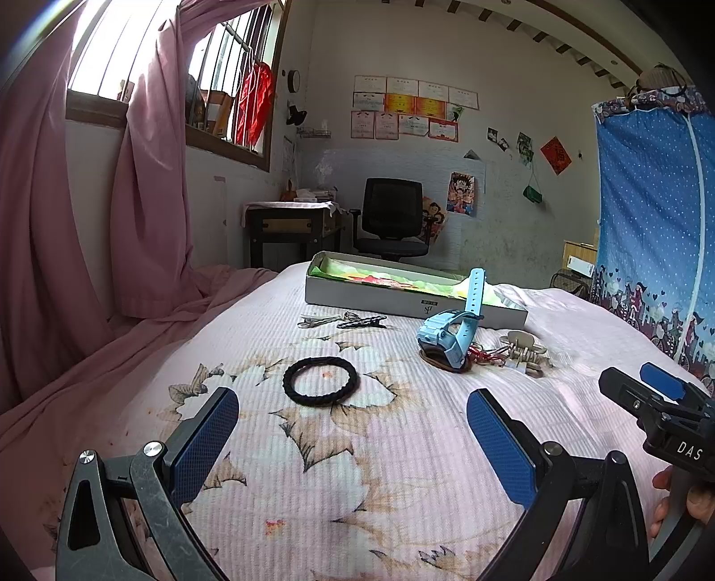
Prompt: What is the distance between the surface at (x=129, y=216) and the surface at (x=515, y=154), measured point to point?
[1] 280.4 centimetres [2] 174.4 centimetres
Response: 1

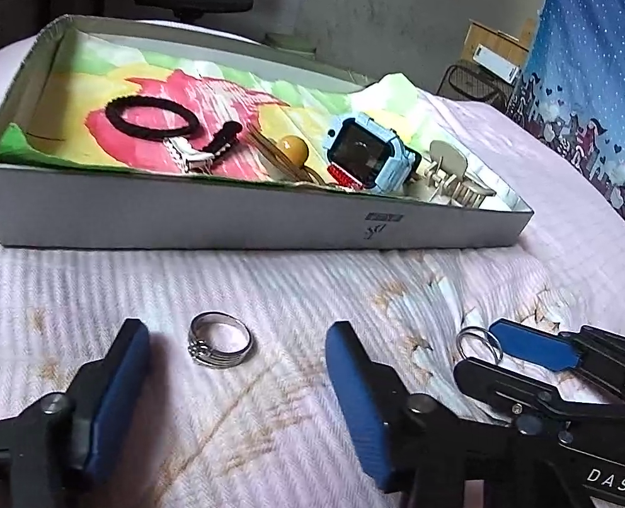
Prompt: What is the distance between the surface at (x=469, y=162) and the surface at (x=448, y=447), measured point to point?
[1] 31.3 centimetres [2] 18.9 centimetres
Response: 1

